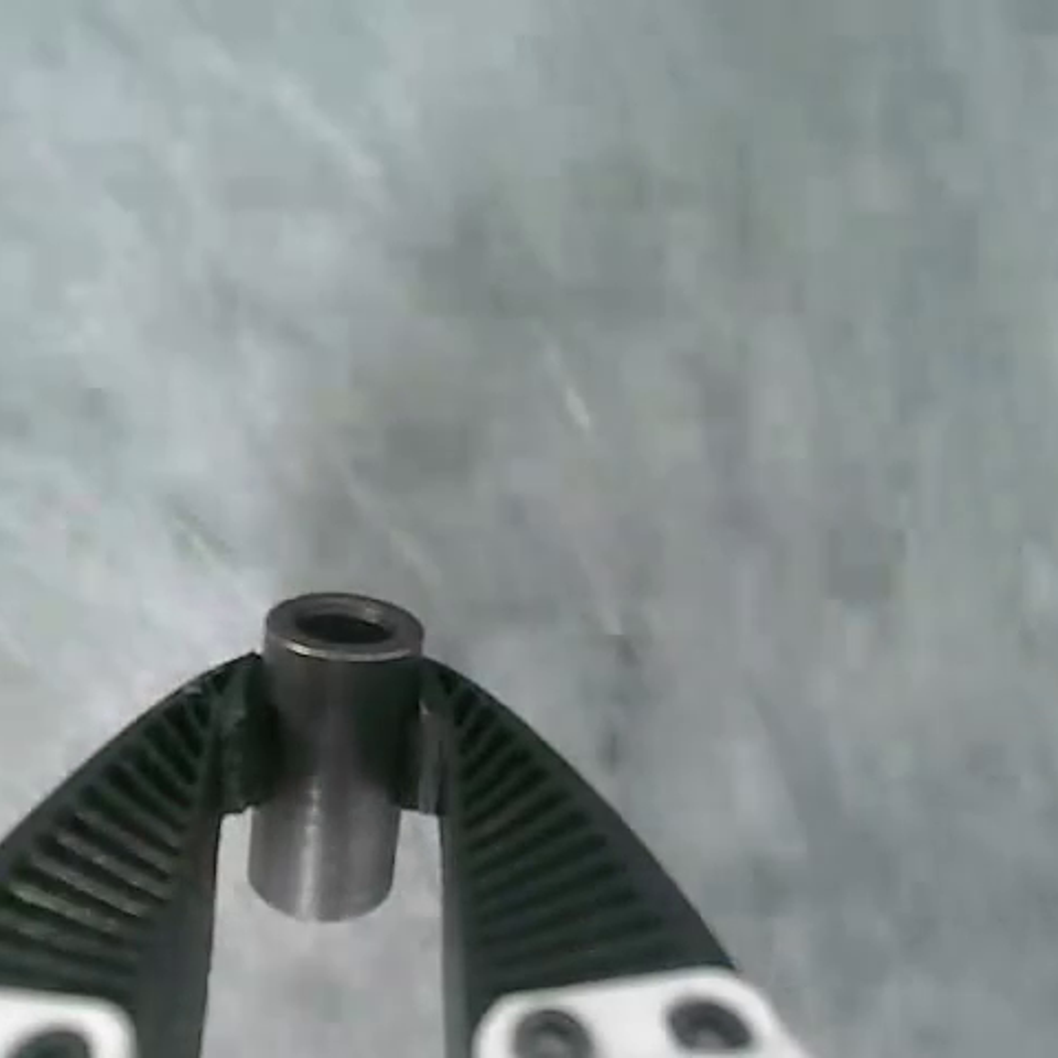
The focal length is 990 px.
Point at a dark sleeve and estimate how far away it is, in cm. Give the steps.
Location: (329, 827)
Opposite edges: (339, 919), (361, 595)
Span in the image = √((361 - 339)² + (919 - 595)²) = 325 px
Real span ≈ 3.9 cm
Distance from the camera = focal length · real span / span in the image = 990 · 3.9 / 325 = 11.9 cm
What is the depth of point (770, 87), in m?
0.12
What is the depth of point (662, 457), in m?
0.13
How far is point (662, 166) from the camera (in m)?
0.13
